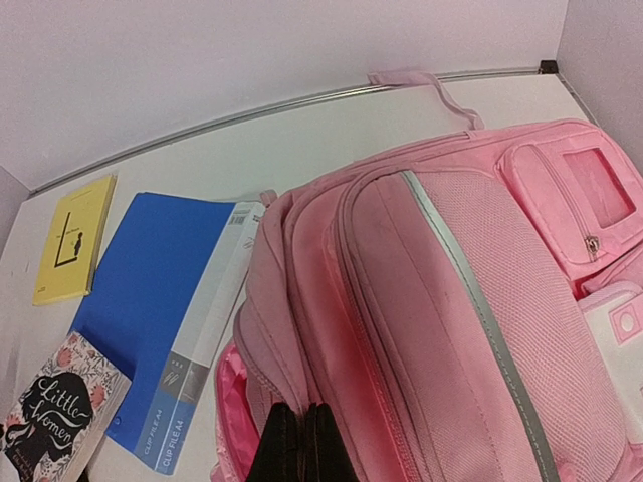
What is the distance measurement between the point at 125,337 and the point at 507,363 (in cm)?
39.3

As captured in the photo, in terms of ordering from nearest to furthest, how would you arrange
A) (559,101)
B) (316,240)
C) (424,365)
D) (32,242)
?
1. (424,365)
2. (316,240)
3. (559,101)
4. (32,242)

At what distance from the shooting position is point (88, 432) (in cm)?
27.8

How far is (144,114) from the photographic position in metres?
0.52

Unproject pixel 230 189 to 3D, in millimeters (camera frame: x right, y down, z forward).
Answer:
(-108, -68, 434)

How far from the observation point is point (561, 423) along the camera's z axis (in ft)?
0.49

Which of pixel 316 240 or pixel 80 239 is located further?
pixel 80 239

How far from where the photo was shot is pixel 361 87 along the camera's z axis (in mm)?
485

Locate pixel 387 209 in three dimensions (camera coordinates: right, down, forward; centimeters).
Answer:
(4.7, -2.1, 21.9)

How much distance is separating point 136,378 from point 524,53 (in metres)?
0.71

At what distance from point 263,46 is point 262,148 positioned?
5.92 inches

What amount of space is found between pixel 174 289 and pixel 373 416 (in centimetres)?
29.7

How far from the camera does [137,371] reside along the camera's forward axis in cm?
33.8

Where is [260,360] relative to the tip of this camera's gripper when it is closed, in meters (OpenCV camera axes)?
(-0.019, -0.014, 0.008)

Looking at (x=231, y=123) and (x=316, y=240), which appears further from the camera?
(x=231, y=123)

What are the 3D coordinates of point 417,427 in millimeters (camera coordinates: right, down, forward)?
(51, 92, 150)

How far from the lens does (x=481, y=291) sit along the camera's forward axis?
19.0 centimetres

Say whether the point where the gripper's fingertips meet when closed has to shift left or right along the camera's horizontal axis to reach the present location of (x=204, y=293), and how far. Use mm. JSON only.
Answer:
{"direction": "left", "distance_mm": 123}

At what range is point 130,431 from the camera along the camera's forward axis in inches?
11.95

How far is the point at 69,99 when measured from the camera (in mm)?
463

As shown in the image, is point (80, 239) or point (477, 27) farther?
point (80, 239)

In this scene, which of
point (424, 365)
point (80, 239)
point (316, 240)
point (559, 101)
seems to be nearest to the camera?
point (424, 365)

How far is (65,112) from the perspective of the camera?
48.6 cm

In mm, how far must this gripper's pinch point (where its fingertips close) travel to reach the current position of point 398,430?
82

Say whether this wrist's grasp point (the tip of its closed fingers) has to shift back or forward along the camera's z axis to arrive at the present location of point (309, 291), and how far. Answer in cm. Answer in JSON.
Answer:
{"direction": "forward", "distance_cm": 8.7}

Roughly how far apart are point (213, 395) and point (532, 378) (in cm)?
27.5

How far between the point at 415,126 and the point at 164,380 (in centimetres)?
42.1
